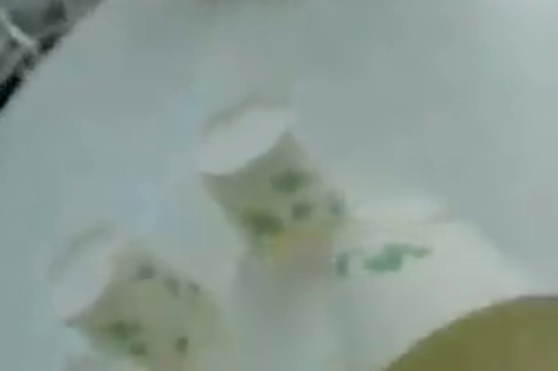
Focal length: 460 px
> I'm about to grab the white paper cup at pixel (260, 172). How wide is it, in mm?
48 millimetres
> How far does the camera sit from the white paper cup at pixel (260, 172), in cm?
19.9 centimetres
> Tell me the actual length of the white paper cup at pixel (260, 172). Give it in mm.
78 millimetres
